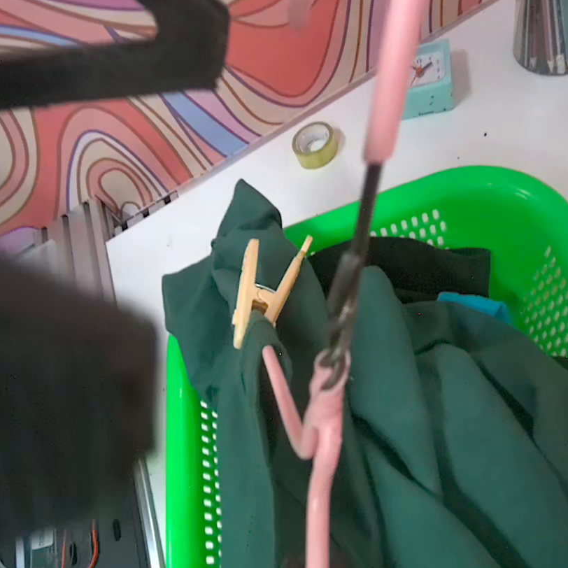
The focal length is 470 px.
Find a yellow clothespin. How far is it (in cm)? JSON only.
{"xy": [254, 296], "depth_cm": 21.6}
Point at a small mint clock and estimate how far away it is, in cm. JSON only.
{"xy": [431, 68], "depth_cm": 45.4}
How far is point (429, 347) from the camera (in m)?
0.257
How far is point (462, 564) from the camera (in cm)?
18.1
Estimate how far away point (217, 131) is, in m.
0.562
